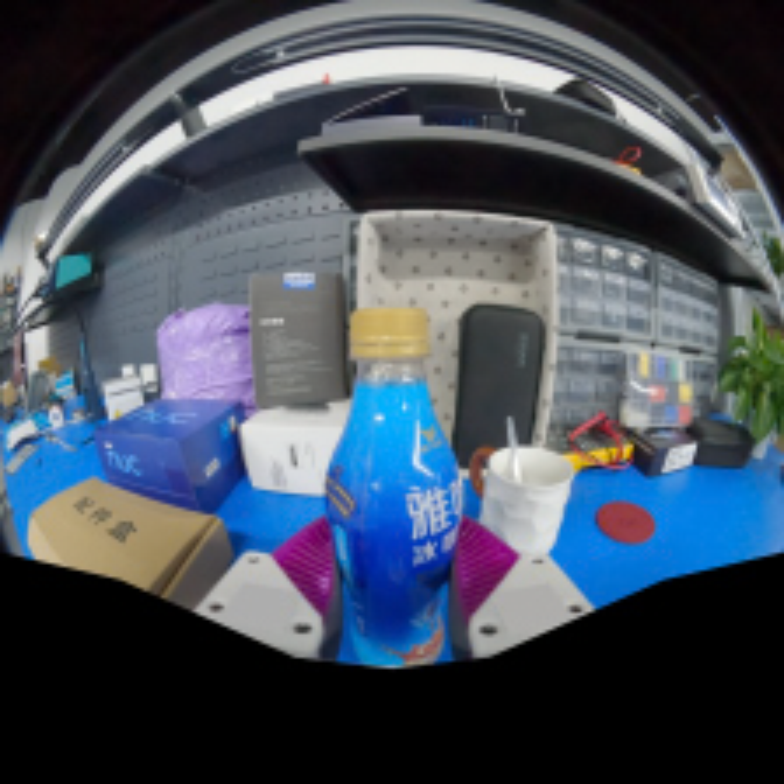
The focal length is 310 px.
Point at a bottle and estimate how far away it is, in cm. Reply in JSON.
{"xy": [393, 477], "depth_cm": 9.2}
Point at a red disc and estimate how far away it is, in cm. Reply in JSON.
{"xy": [621, 519], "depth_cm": 26.3}
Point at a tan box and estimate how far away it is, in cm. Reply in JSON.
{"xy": [176, 554], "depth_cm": 16.1}
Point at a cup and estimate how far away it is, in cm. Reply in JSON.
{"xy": [526, 512], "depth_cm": 21.8}
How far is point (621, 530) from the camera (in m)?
0.246
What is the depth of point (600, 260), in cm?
39.3
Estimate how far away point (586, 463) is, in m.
0.377
